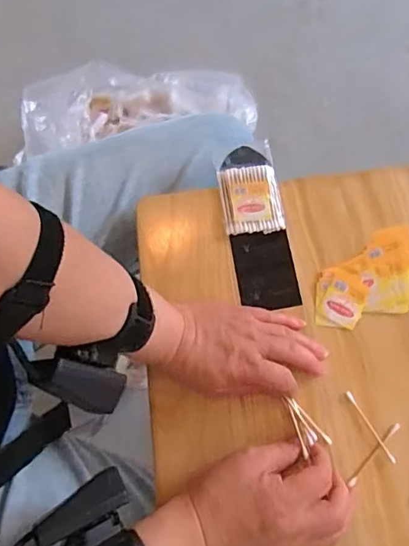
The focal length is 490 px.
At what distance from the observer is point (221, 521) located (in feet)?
1.36

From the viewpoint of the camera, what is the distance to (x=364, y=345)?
0.49m

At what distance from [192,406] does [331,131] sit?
0.81 metres

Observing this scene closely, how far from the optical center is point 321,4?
3.525ft

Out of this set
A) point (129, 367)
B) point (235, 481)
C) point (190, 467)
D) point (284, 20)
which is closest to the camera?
point (235, 481)

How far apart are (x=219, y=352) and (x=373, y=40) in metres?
0.96

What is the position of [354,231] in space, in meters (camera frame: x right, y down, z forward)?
(0.161, -0.044, 0.508)

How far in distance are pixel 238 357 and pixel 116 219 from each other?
20.6 cm

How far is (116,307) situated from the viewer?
0.37 meters

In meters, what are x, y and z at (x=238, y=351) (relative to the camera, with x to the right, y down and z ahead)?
(0.032, 0.067, 0.445)

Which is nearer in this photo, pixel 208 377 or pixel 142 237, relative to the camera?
pixel 208 377

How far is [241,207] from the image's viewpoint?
1.661 ft

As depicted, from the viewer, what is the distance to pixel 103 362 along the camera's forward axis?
0.40 metres

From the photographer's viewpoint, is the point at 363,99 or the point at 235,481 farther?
the point at 363,99

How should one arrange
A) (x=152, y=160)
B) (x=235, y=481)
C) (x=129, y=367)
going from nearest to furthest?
(x=235, y=481), (x=152, y=160), (x=129, y=367)

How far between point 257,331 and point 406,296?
15.8 centimetres

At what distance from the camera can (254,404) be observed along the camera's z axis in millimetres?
485

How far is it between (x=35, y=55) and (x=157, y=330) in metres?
1.15

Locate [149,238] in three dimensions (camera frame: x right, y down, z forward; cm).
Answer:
(-5.7, -3.8, 52.0)

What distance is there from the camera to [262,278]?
0.50 m

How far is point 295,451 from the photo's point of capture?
0.46 metres

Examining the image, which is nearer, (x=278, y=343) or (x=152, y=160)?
(x=278, y=343)

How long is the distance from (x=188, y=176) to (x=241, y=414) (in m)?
0.26
